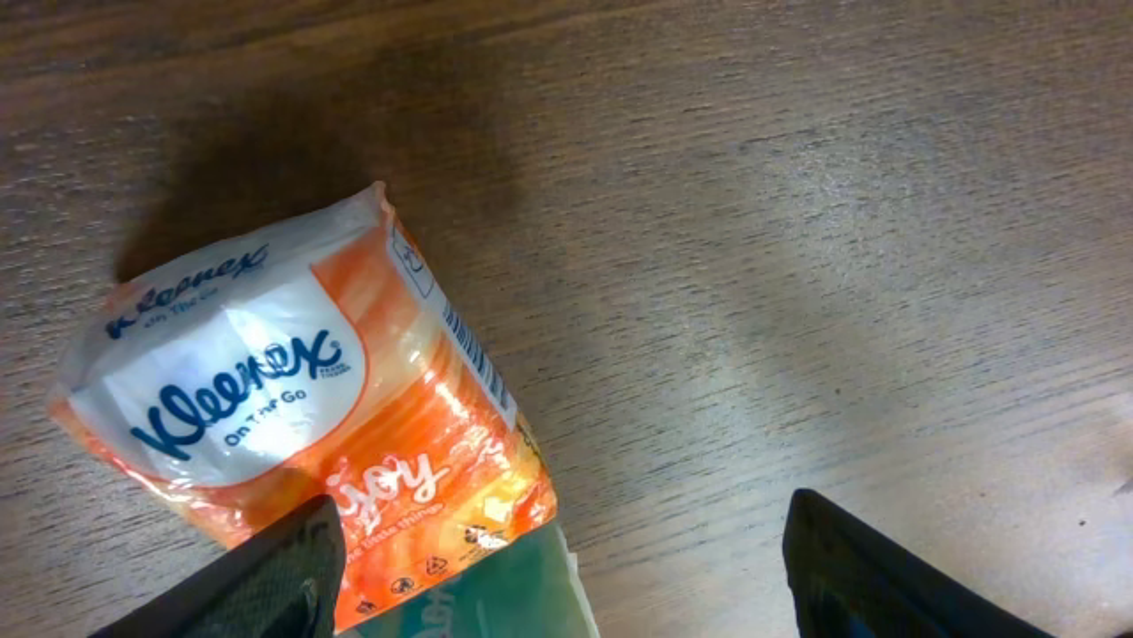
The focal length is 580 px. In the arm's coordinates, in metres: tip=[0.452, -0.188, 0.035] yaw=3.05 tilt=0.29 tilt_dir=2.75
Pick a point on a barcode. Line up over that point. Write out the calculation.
Barcode: at (462, 334)
Where the gripper would land: (534, 440)
Error right in the picture ≈ -0.011 m
Error up in the picture ≈ 0.026 m
Picture right, in the arm's axes = (cos(yaw), sin(yaw)) = (cos(3.05), sin(3.05)) = (-0.996, 0.091)
Picture up, in the arm's axes = (-sin(yaw), cos(yaw)) = (-0.091, -0.996)
Move = error right × picture right + error up × picture up = -0.011 × (-0.996, 0.091) + 0.026 × (-0.091, -0.996) = (0.009, -0.027) m
Target = tip + move = (0.452, -0.188) + (0.009, -0.027) = (0.461, -0.215) m
Distance to move = √(0.009² + (-0.027)²) = 0.028 m
Lined up before the move (within 0.02 m)? 0.028 ≥ 0.02, so no
